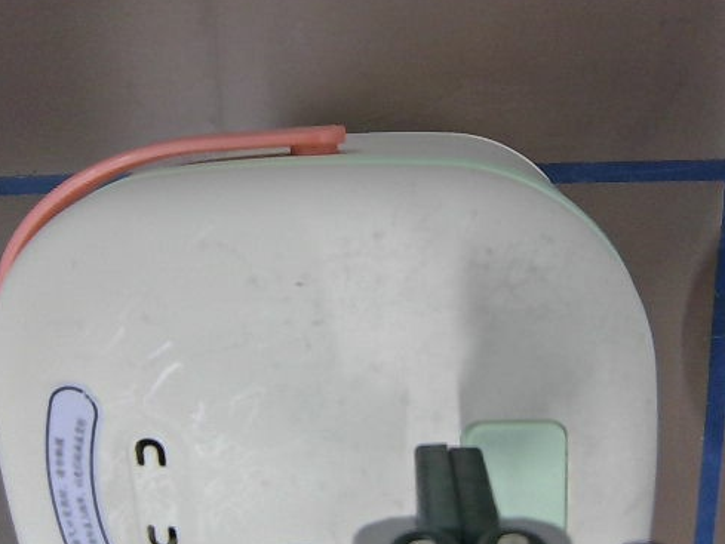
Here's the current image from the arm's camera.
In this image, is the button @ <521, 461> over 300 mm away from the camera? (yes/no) no
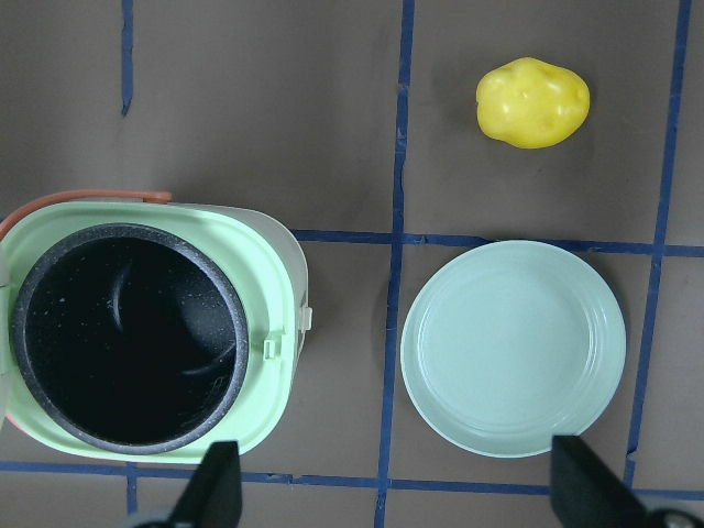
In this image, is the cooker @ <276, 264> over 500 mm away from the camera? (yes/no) no
